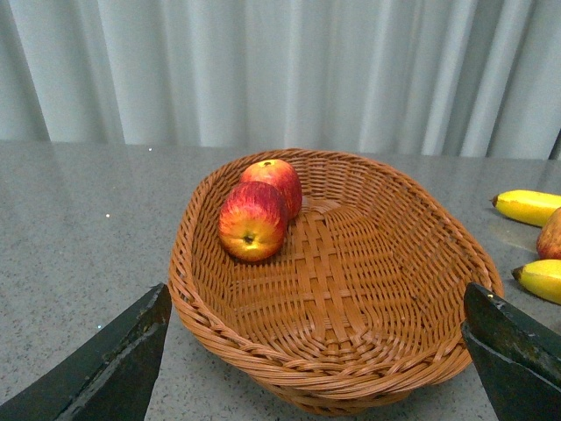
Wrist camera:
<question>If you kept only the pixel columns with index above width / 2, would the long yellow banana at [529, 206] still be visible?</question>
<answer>yes</answer>
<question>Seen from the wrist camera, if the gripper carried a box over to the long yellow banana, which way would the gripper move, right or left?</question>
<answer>right</answer>
